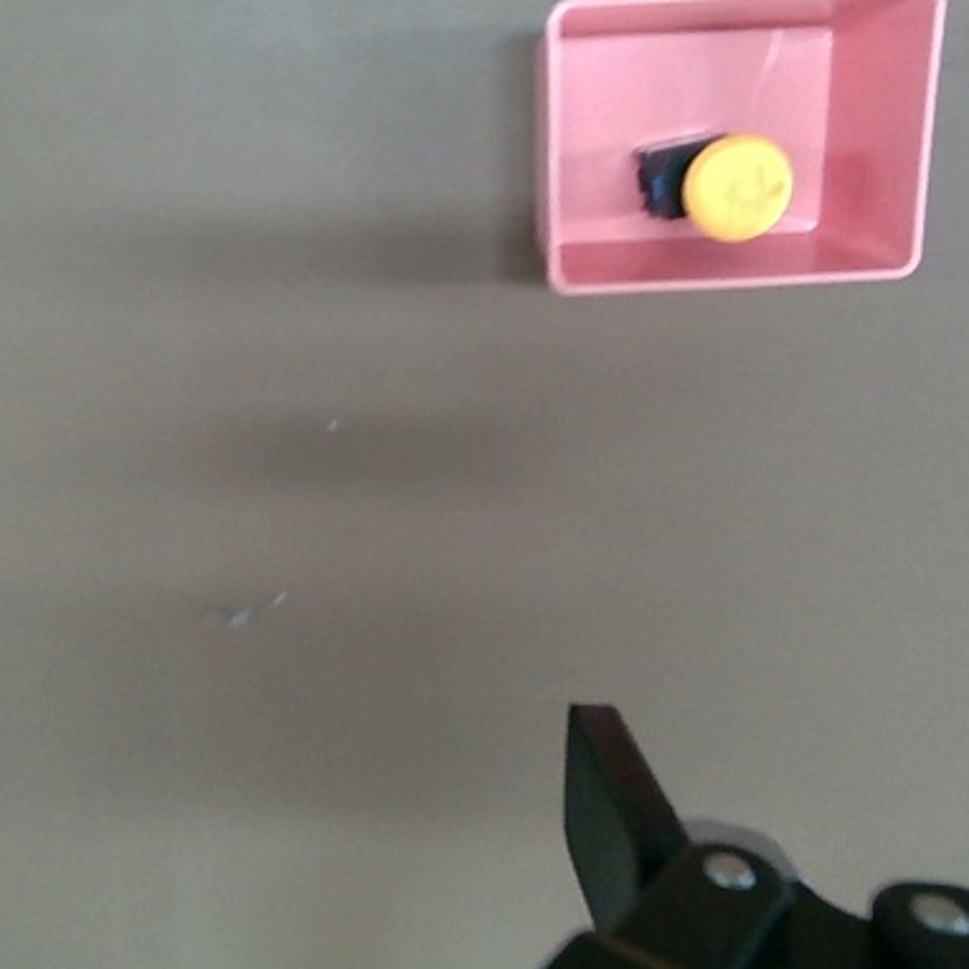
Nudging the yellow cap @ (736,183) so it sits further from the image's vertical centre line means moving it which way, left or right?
right

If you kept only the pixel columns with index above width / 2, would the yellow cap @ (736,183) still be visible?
yes

